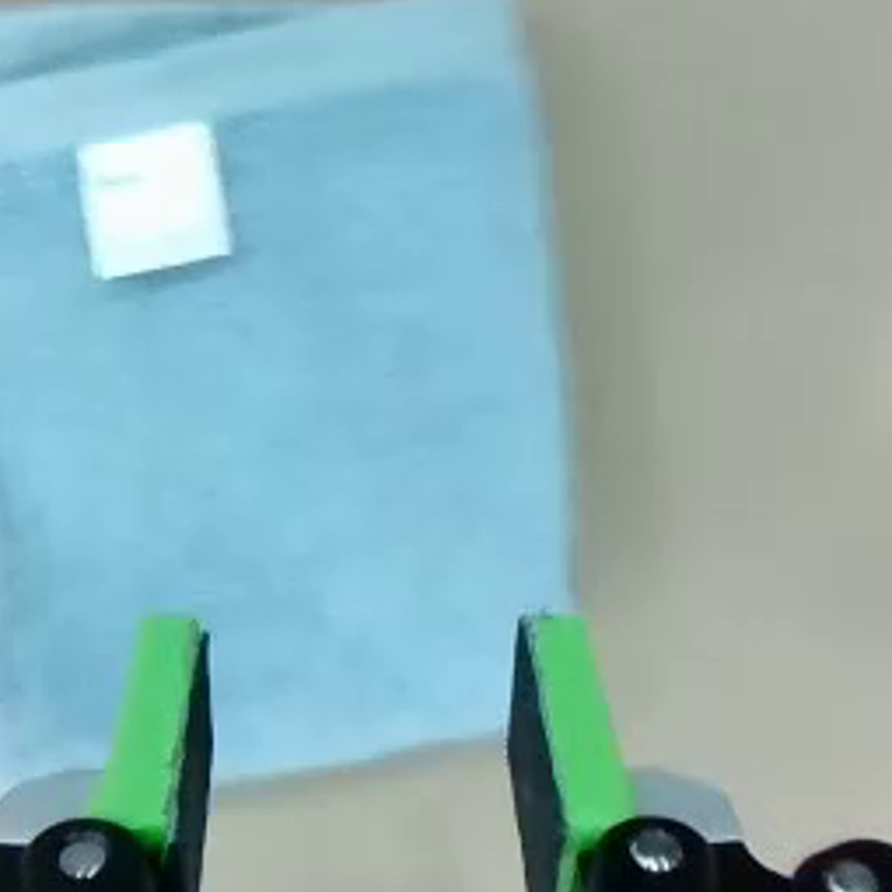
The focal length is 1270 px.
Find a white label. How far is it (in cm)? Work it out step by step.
Location: (159, 204)
Edges: (81, 213), (222, 188)
Apparent size = √((222 − 81)² + (213 − 188)²) = 143 px
True size ≈ 3.5 cm
Depth = focal length × true size / apparent size = 1270 × 3.5 / 143 = 31.1 cm
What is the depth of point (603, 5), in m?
0.302
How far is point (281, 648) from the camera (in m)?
0.312
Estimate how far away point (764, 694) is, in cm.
33.3
